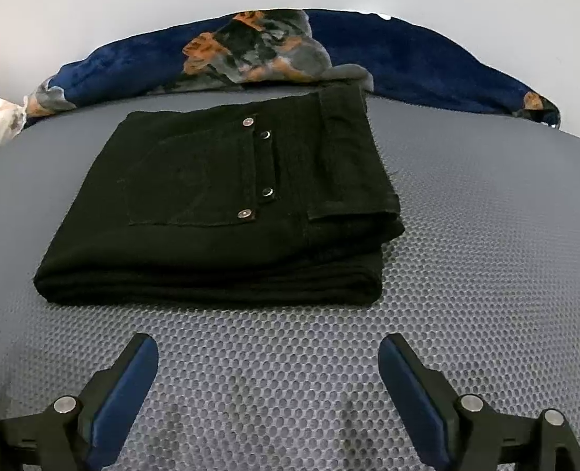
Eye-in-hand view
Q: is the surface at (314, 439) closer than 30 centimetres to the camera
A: Yes
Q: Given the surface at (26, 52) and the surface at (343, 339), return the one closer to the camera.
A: surface at (343, 339)
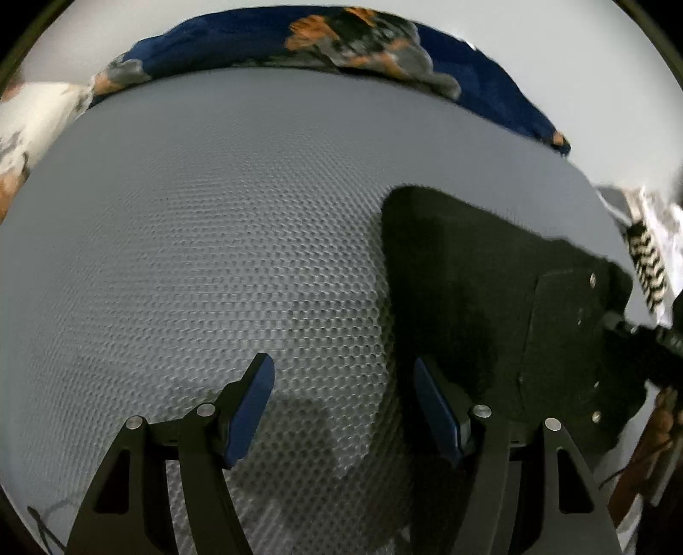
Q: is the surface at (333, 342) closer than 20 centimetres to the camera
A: Yes
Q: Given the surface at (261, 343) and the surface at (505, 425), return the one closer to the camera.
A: surface at (505, 425)
